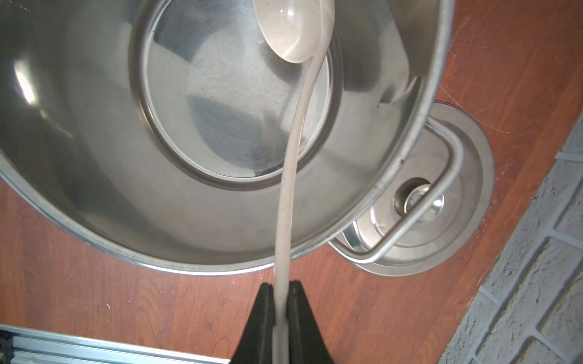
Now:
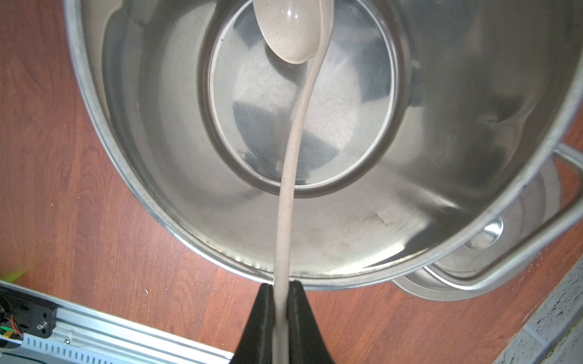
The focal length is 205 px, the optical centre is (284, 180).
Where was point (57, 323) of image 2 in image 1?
[16, 352]
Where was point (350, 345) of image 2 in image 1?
[322, 330]
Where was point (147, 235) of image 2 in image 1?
hidden
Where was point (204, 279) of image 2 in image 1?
[167, 285]
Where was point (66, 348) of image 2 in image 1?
out of view
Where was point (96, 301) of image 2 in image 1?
[55, 324]
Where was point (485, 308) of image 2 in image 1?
[442, 278]
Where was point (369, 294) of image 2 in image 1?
[333, 279]
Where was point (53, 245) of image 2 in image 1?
out of view
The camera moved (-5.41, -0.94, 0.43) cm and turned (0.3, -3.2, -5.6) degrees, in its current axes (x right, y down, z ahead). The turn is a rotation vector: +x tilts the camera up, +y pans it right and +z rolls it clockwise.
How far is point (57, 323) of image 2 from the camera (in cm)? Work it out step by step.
In image 1: (16, 352)
Lens distortion: small, but non-square pixels can throw off triangulation
Estimated depth: about 37.0 cm
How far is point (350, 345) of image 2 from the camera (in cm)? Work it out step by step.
In image 1: (322, 330)
Lens distortion: small, but non-square pixels can throw off triangulation
Estimated depth: about 37.0 cm
